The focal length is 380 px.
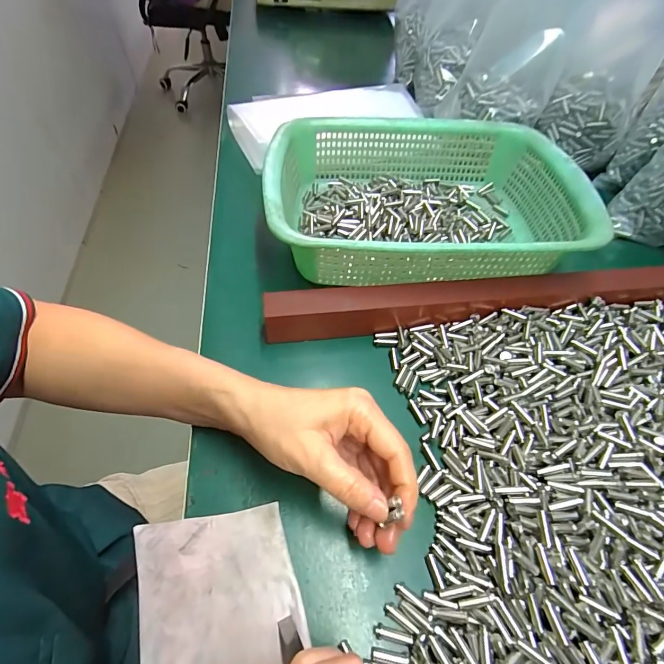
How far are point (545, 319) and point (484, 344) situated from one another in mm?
64

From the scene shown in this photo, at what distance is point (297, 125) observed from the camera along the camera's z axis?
417 mm

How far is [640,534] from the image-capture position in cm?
23.4

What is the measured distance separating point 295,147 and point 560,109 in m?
0.332

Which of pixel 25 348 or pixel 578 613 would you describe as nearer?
pixel 578 613

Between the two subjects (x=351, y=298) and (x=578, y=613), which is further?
(x=351, y=298)

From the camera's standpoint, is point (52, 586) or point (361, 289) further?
point (361, 289)

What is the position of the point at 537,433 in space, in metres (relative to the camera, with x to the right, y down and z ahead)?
(0.148, 0.073, 0.273)

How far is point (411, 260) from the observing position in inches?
12.75

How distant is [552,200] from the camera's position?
38.7 cm

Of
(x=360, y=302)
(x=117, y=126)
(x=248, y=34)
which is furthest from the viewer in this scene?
(x=117, y=126)

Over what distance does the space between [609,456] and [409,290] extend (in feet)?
0.607

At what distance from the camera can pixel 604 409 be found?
11.44 inches

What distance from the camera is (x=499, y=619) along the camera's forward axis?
0.211 meters

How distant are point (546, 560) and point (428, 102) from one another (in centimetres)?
60.8

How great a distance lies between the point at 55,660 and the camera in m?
0.164

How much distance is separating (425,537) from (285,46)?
40.12 inches

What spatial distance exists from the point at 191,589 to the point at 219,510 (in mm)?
43

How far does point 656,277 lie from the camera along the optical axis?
0.357 m

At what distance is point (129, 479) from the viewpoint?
0.448 meters

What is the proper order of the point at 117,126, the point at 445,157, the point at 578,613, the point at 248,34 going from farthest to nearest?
the point at 117,126 → the point at 248,34 → the point at 445,157 → the point at 578,613

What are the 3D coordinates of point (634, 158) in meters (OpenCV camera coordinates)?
(0.371, -0.212, 0.468)

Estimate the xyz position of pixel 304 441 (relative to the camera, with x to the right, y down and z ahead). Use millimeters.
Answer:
(-16, 61, 210)
